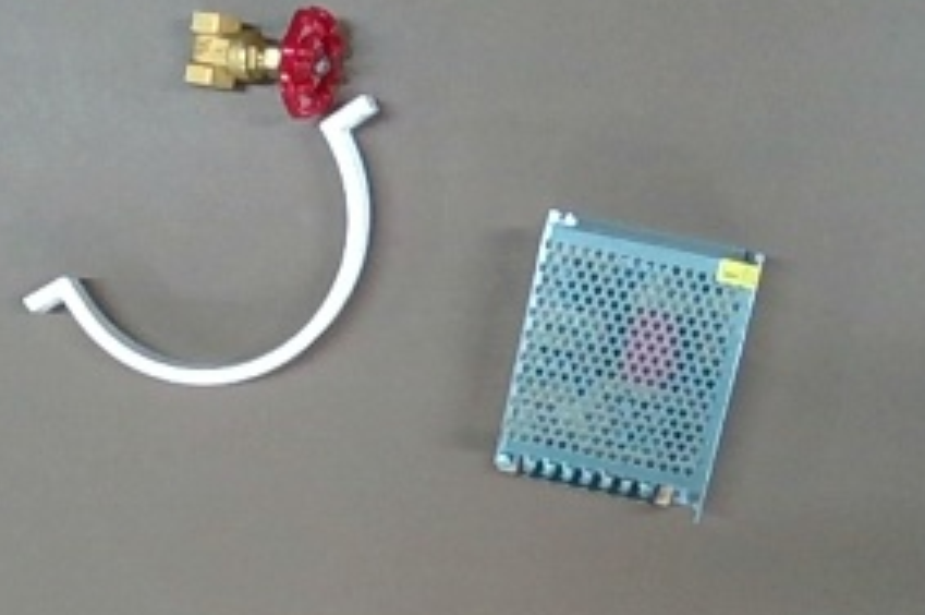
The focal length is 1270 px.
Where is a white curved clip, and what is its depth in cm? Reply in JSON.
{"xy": [63, 296], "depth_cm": 62.6}
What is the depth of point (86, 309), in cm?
62.7
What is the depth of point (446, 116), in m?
0.616
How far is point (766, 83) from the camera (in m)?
0.599
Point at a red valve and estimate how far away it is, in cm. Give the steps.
Location: (308, 57)
Endpoints: (304, 120), (318, 9)
Apparent size = √((318 − 304)² + (120 − 9)²) = 112 px
Physical size ≈ 5.0 cm
Distance from the camera = focal length × physical size ÷ apparent size = 1270 × 5.0 ÷ 112 = 56.7 cm
